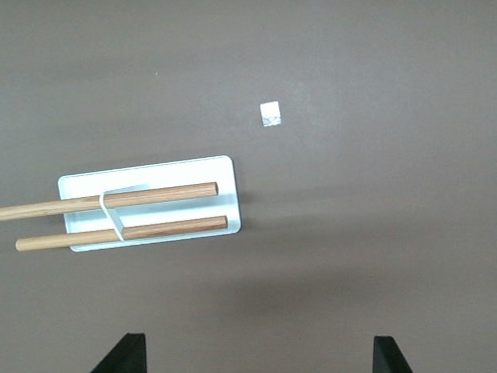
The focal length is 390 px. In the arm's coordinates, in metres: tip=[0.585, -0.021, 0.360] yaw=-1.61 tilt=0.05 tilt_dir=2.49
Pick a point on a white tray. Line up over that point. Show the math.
White tray: pixel (217, 168)
Where the gripper would land: (285, 208)
Gap right in the picture ≈ -0.092 m
Gap up in the picture ≈ 0.056 m
Picture right, in the arm's axes = (cos(yaw), sin(yaw)) = (cos(-1.61), sin(-1.61)) = (-0.039, -0.999)
Picture up, in the arm's axes = (-sin(yaw), cos(yaw)) = (0.999, -0.039)
Move = gap right × picture right + gap up × picture up = -0.092 × (-0.039, -0.999) + 0.056 × (0.999, -0.039) = (0.060, 0.090) m
Goal = tip + move = (0.585, -0.021) + (0.060, 0.090) = (0.645, 0.069) m
Distance to move = √(0.060² + 0.090²) = 0.108 m
Lined up before the move (within 0.02 m)? 0.108 ≥ 0.02, so no
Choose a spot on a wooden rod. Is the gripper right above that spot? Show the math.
Wooden rod: pixel (173, 193)
Where the gripper would land: (285, 208)
Gap right in the picture ≈ -0.112 m
Gap up in the picture ≈ 0.038 m
Picture right, in the arm's axes = (cos(yaw), sin(yaw)) = (cos(-1.61), sin(-1.61)) = (-0.039, -0.999)
Picture up, in the arm's axes = (-sin(yaw), cos(yaw)) = (0.999, -0.039)
Move = gap right × picture right + gap up × picture up = -0.112 × (-0.039, -0.999) + 0.038 × (0.999, -0.039) = (0.042, 0.110) m
Goal = tip + move = (0.585, -0.021) + (0.042, 0.110) = (0.627, 0.089) m
Distance to move = √(0.042² + 0.110²) = 0.118 m
Lined up (within 0.02 m)? 0.118 ≥ 0.02, so no
